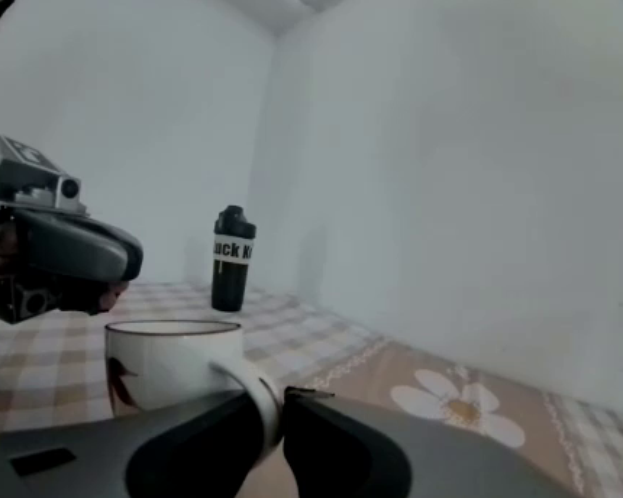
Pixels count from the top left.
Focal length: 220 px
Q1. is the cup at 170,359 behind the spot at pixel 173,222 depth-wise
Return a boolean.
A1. false

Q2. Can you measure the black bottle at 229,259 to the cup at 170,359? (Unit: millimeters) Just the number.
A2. 346

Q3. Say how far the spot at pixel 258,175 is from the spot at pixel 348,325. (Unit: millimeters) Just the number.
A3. 585

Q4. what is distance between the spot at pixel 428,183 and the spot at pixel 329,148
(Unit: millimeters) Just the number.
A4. 277

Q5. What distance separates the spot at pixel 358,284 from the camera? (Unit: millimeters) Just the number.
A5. 500

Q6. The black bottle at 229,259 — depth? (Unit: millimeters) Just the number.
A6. 404

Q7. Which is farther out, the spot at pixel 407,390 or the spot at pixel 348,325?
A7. spot at pixel 348,325

